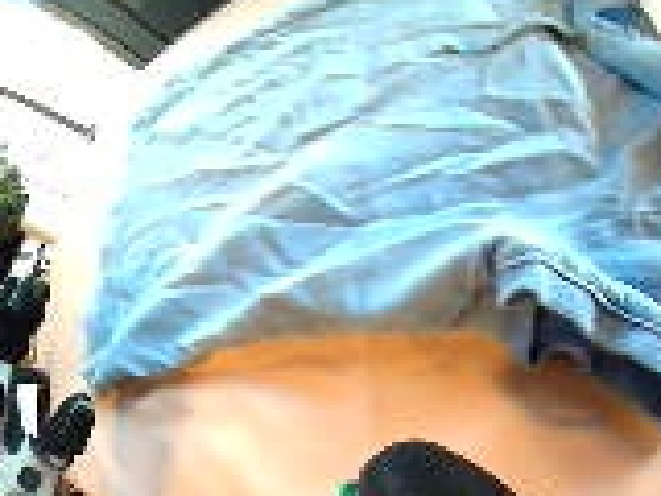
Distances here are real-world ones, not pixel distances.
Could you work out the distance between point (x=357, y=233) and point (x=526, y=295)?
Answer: I get 7.9 cm.
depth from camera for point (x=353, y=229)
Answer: It's 15.1 cm away.
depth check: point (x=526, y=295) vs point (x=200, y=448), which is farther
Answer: Point (x=200, y=448), I'd say.
